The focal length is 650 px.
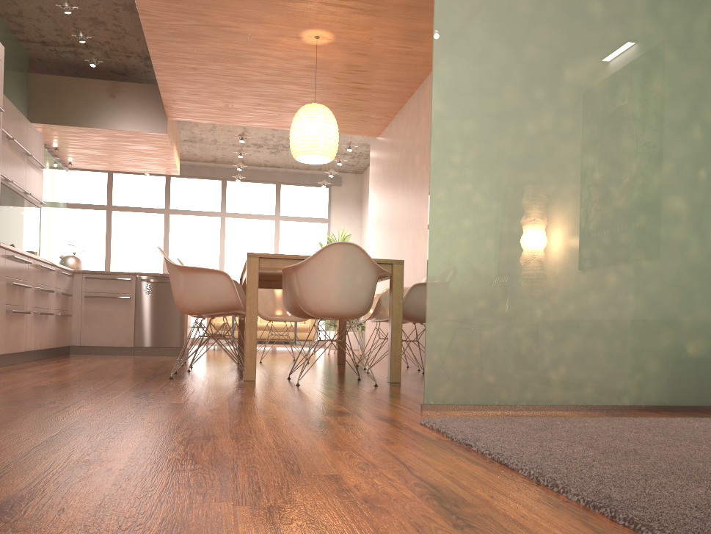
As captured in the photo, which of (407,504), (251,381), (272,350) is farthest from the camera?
(272,350)

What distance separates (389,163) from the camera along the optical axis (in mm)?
7772

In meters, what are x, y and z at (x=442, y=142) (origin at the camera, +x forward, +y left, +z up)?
(2.89, -0.38, 0.54)

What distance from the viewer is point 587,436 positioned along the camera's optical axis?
80.5 inches

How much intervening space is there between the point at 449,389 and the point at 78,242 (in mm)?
10507

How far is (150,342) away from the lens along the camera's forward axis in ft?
22.8

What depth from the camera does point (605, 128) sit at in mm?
3050

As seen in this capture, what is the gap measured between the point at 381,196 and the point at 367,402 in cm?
529

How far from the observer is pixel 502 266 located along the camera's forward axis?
2891mm

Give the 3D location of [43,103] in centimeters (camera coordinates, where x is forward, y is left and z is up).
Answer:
(764, 360, 187)

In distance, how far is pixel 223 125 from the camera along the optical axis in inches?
396

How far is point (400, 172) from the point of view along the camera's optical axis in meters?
7.22

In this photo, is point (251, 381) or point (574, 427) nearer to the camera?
point (574, 427)

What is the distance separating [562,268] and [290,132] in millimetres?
3129

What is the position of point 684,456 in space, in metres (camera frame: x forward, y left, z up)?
(1.73, -0.89, -0.51)

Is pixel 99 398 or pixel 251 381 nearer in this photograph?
pixel 99 398

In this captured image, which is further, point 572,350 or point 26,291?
point 26,291

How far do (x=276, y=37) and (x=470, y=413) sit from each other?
4.07 metres

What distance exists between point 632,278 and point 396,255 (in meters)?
4.29

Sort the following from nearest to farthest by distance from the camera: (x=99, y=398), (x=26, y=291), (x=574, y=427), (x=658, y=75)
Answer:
(x=574, y=427) → (x=99, y=398) → (x=658, y=75) → (x=26, y=291)

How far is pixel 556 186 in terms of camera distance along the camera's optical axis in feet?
9.76

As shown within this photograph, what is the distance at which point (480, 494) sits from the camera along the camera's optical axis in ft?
4.37

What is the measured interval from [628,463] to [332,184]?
11358 mm
